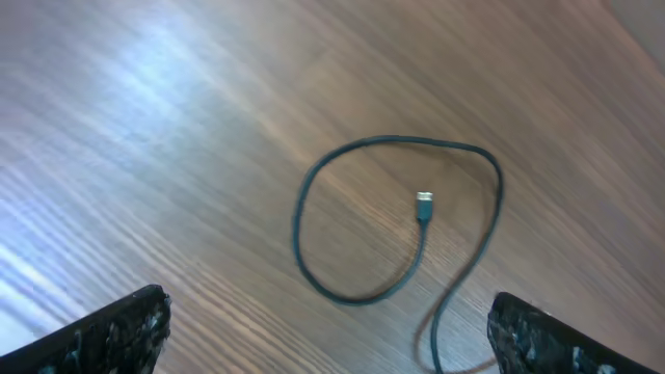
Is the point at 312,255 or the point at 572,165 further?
the point at 572,165

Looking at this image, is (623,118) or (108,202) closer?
(108,202)

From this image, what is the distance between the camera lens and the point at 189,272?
28.4 centimetres

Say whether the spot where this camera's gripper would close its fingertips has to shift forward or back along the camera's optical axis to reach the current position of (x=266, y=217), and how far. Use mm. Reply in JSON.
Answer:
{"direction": "forward", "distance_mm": 205}

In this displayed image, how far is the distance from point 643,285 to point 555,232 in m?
0.15

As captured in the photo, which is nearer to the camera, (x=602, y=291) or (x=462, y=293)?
(x=462, y=293)

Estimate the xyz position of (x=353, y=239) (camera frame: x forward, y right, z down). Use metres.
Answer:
(0.319, 0.019, 0.049)

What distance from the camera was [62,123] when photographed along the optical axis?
264 millimetres

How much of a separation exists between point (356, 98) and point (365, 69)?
30 millimetres

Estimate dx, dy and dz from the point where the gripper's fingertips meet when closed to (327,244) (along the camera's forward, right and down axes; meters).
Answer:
(0.218, -0.004, 0.019)

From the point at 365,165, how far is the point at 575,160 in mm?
256

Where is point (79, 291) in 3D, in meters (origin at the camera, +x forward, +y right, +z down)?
(0.265, -0.201, 0.082)

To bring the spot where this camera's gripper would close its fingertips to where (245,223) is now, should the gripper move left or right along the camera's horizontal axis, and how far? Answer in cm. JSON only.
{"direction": "left", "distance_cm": 7.6}

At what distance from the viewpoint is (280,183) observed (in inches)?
11.96

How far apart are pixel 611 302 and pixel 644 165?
0.17 metres

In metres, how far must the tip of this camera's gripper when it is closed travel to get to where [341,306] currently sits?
0.23

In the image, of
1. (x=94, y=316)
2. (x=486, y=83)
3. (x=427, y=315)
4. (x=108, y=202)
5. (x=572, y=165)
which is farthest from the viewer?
(x=572, y=165)

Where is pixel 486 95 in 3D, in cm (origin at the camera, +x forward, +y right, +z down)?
(35.9, 16.4, -9.9)

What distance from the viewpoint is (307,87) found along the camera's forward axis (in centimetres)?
31.2

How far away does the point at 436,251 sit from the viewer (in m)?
0.34

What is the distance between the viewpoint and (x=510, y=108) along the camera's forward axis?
1.199 ft

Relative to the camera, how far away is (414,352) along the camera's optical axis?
331 millimetres

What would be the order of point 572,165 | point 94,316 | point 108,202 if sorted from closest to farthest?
point 94,316
point 108,202
point 572,165

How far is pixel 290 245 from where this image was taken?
30.5 centimetres

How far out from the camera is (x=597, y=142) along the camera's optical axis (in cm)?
39.3

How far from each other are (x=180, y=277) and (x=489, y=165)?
32.1cm

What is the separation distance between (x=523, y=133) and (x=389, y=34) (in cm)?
18.3
